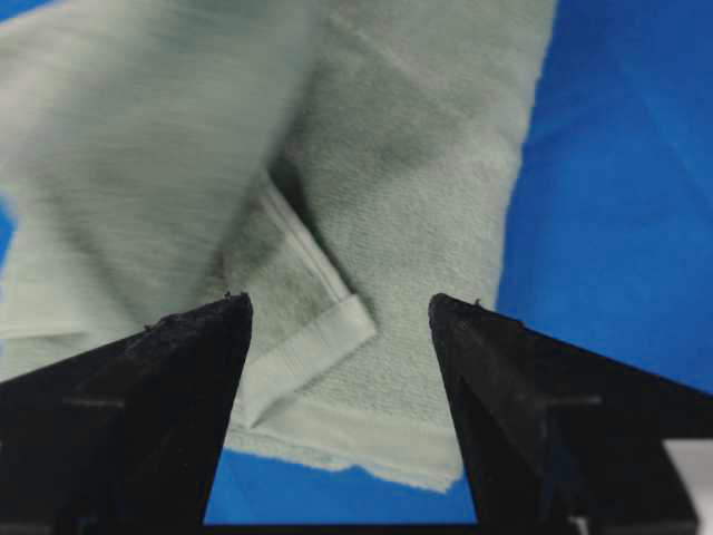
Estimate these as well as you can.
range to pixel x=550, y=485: 9 cm.
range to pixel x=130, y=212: 30 cm.
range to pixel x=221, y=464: 32 cm.
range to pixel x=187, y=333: 12 cm.
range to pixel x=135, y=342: 11 cm.
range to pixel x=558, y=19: 36 cm.
